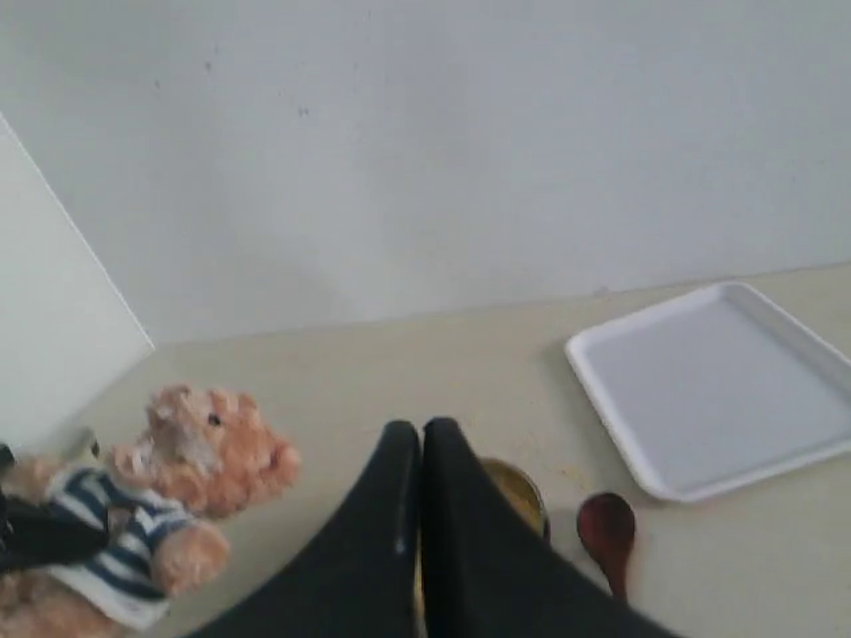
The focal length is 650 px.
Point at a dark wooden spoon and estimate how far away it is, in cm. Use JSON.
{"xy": [604, 519], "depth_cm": 48.2}
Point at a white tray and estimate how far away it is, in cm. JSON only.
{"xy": [720, 395], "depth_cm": 56.5}
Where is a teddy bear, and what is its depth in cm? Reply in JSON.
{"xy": [208, 459], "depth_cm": 50.2}
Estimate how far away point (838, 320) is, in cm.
59.8
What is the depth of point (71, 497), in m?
0.48
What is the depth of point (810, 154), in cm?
61.4
